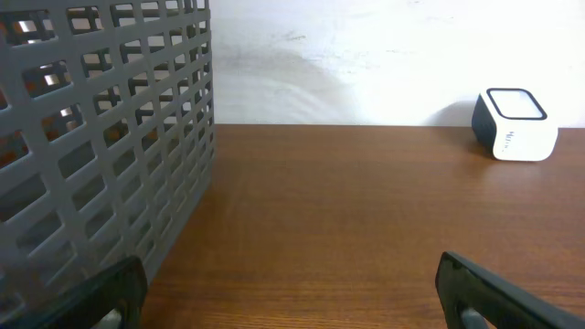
Checking the spot at pixel <260, 27> against the spot at pixel <334, 302>, the farther from the camera turns out to be the spot at pixel <260, 27>.
Straight-line distance, the spot at pixel <58, 209> to the spot at pixel <334, 302>: 22 cm.
The image puts the spot at pixel <203, 208> at a depth of 39 cm.
The actual distance between the spot at pixel <228, 75> and the spot at pixel <260, 27> is close to 11 cm.
